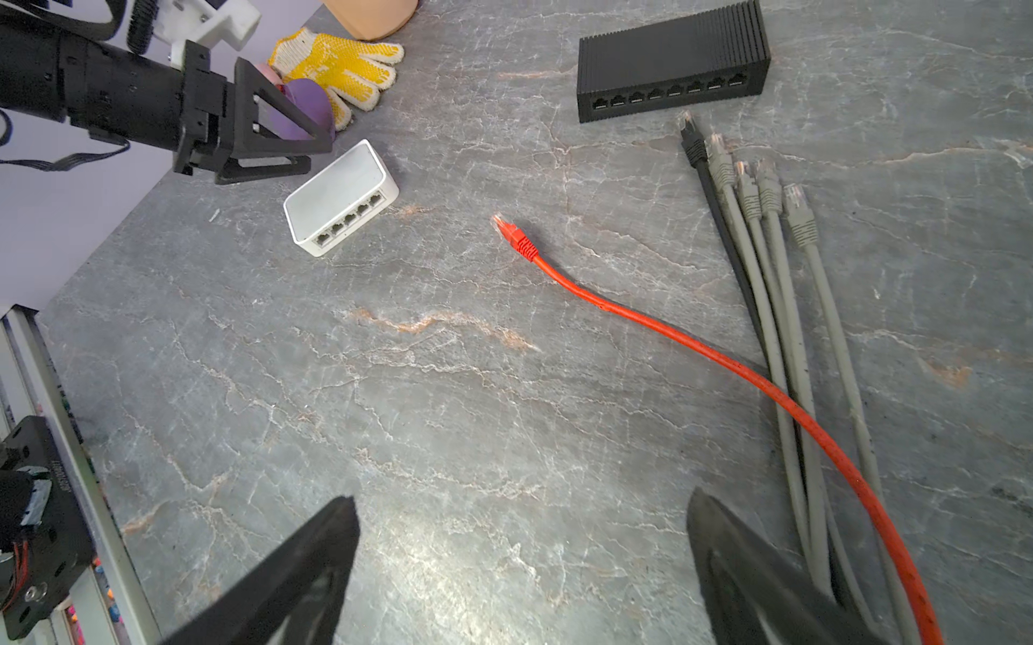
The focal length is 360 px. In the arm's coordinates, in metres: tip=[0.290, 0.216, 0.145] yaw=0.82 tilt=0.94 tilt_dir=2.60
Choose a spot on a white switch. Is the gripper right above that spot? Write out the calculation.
White switch: pixel (340, 194)
Going straight down, the gripper lands at: (582, 502)
Offset right in the image: about -0.203 m
Offset up in the image: about 0.243 m
Image right, in the arm's axes = (cos(yaw), sin(yaw)) = (cos(0.82), sin(0.82)) = (0.682, 0.731)
Image up, in the arm's axes = (-sin(yaw), cos(yaw)) = (-0.731, 0.682)
Move = offset right * image right + offset up * image up = -0.203 * (0.682, 0.731) + 0.243 * (-0.731, 0.682) = (-0.316, 0.017) m
Target = tip + move = (0.290, 0.216) + (-0.316, 0.017) = (-0.026, 0.233) m
Length of the move = sqrt((-0.316)^2 + 0.017^2) = 0.316 m
Lined up (within 0.02 m)? 0.316 >= 0.02, so no
